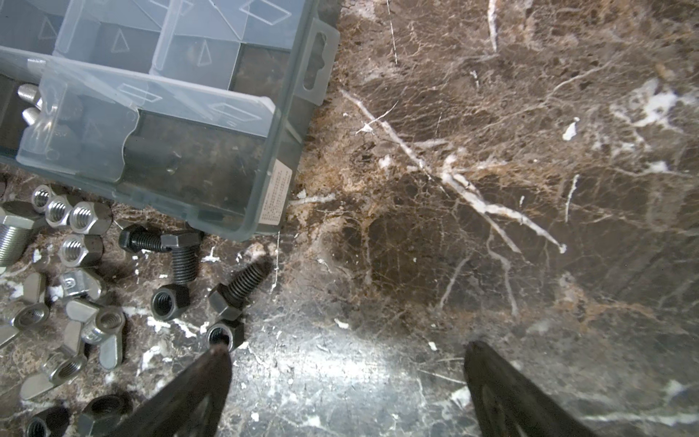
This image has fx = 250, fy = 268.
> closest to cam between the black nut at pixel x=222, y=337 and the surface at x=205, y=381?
surface at x=205, y=381
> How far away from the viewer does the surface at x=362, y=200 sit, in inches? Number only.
7
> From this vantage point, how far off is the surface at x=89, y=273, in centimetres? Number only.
18
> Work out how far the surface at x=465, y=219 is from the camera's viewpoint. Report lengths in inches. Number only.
6
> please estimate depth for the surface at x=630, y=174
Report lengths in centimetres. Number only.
14
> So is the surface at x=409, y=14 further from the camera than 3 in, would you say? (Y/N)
Y
